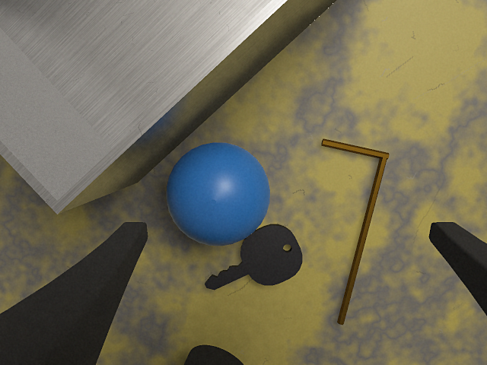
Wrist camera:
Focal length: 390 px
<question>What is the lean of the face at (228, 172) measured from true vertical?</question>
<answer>54 deg</answer>
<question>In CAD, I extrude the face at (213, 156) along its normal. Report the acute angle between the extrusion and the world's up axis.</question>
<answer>50 deg</answer>
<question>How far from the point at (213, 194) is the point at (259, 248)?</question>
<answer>0.053 meters</answer>
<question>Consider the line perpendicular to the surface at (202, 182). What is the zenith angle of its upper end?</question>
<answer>23 deg</answer>
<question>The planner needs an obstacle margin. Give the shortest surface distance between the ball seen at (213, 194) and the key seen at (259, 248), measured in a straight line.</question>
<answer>0.010 meters</answer>
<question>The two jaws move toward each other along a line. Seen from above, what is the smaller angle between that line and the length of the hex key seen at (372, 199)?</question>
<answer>78 deg</answer>
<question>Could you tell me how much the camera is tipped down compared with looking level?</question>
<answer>83 deg</answer>
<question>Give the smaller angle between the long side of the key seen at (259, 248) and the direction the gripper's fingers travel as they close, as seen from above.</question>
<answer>26 deg</answer>
